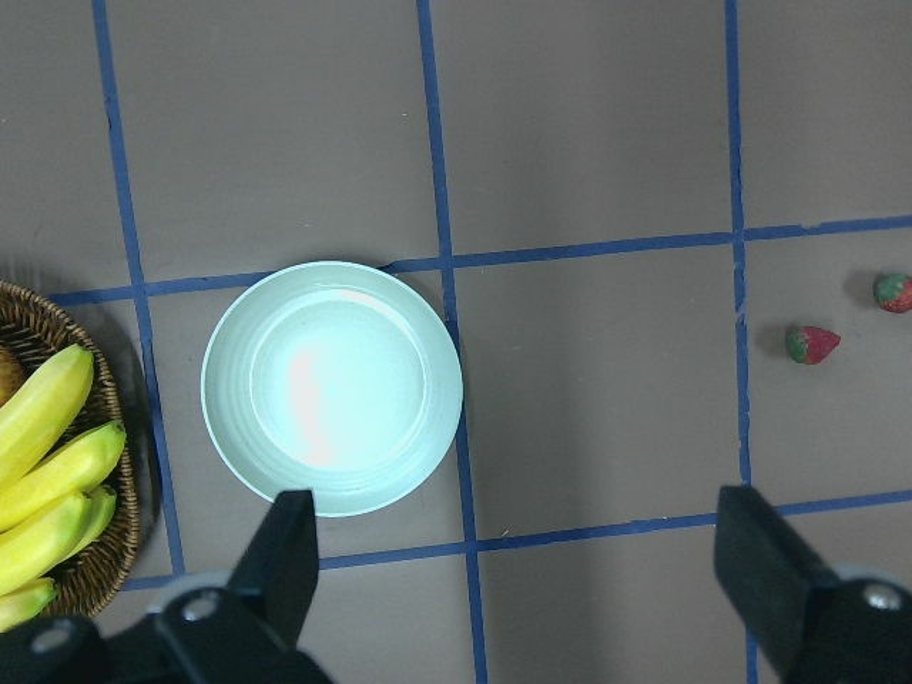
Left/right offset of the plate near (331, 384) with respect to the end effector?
left 5.0 inches
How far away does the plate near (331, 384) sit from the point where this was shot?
20.6 inches
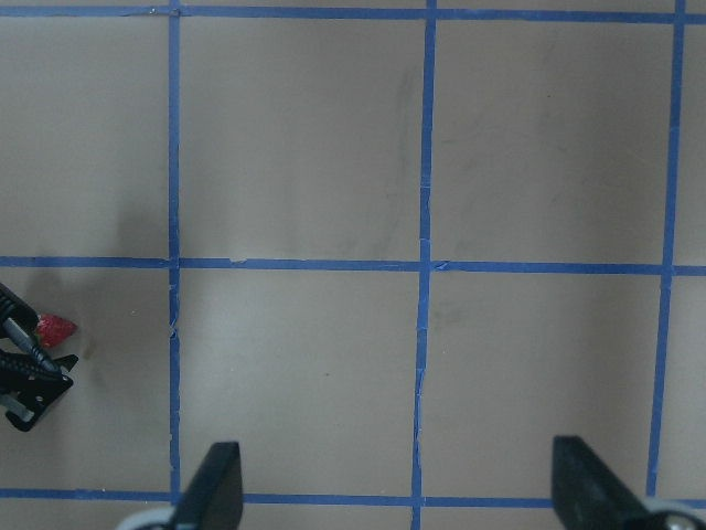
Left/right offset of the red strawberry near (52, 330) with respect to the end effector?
left 11.7 inches
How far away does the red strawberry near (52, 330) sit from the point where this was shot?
18.8 inches
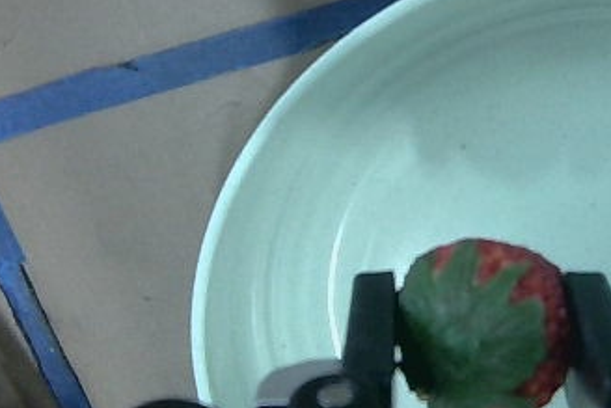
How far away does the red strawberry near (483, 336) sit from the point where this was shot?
5.5 inches
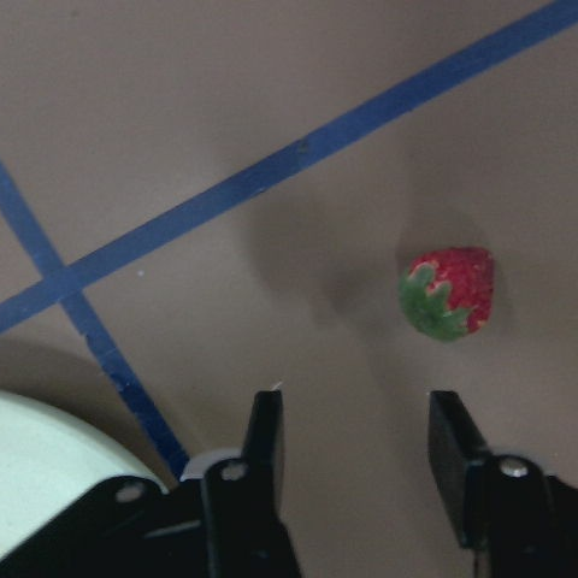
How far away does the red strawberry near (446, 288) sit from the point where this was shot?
7.1 inches
